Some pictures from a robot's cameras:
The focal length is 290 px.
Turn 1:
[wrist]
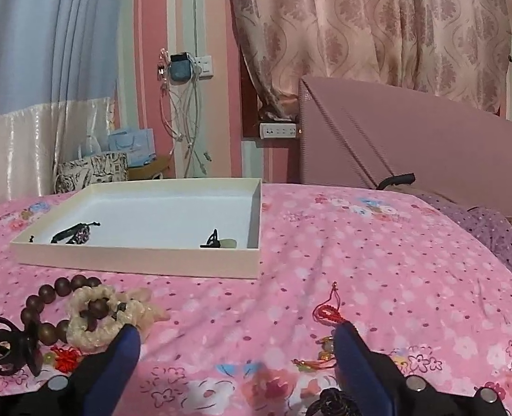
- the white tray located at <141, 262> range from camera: 11 inches
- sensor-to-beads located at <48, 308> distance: 8 inches
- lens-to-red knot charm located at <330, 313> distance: 9 inches
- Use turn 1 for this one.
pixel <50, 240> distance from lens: 14 inches
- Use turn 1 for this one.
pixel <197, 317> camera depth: 9 inches
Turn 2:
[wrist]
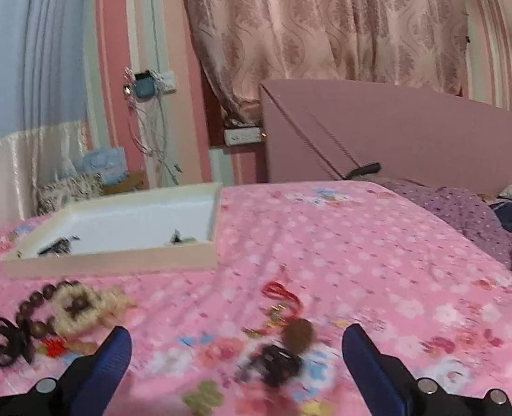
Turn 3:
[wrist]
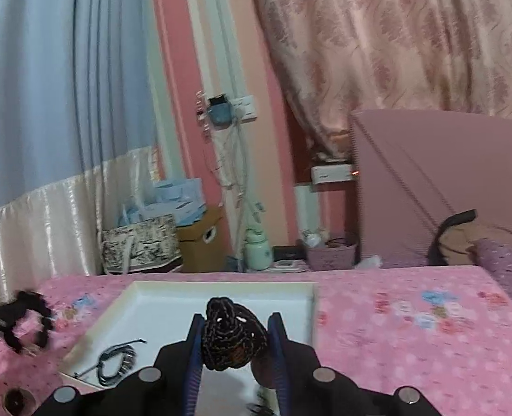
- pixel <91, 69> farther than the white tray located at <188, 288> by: 9 inches
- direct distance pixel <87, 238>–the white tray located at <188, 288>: 16 inches
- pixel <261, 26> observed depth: 36 inches
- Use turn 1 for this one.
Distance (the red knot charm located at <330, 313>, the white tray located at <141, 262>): 7 inches
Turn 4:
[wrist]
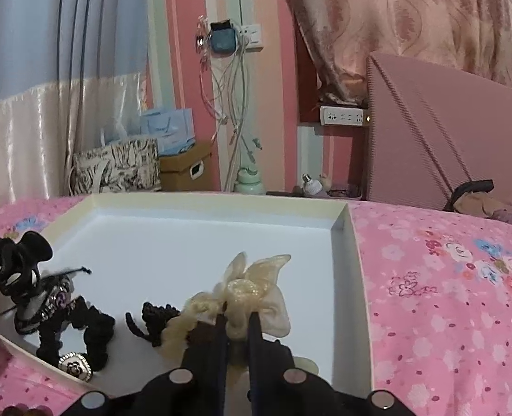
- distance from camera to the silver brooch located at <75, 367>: 5 inches
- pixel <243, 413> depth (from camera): 5 inches
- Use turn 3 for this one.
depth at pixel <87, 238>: 27 inches
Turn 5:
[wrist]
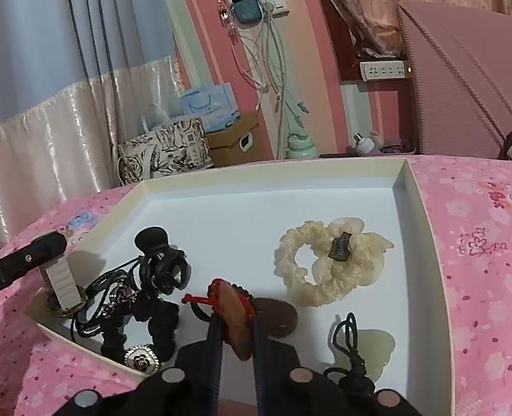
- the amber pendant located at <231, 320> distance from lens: 4 inches
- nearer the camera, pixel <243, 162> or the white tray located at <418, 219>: the white tray located at <418, 219>
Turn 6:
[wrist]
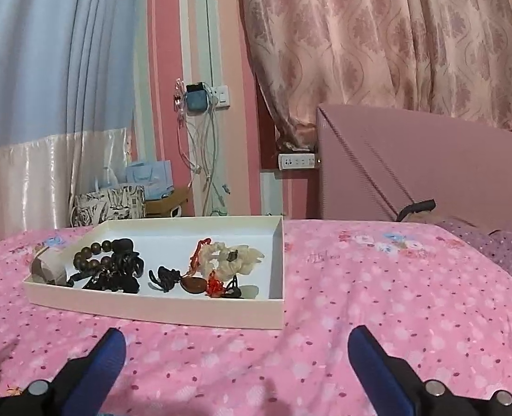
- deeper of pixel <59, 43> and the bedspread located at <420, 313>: pixel <59, 43>
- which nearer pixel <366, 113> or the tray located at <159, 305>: the tray located at <159, 305>
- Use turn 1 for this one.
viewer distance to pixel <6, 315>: 8 inches
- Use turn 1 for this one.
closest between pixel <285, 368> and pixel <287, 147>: pixel <285, 368>
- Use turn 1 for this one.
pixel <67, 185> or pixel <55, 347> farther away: pixel <67, 185>
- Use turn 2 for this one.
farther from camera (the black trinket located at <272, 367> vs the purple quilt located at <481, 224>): the purple quilt
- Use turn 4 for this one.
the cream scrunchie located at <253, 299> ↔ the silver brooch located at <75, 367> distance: 5 inches
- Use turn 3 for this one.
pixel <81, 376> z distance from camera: 12 inches
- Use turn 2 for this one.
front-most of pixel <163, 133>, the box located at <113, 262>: the box located at <113, 262>
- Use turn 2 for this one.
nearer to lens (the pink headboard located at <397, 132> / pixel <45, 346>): pixel <45, 346>
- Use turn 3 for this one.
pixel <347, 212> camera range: 43 inches
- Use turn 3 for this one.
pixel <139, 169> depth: 45 inches
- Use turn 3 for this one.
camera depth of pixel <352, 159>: 40 inches
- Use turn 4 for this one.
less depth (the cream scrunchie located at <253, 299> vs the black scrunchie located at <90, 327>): the cream scrunchie
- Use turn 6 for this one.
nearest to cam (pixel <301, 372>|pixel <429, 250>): pixel <301, 372>
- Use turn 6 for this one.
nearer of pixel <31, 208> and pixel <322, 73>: pixel <31, 208>
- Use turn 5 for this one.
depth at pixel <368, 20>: 28 inches
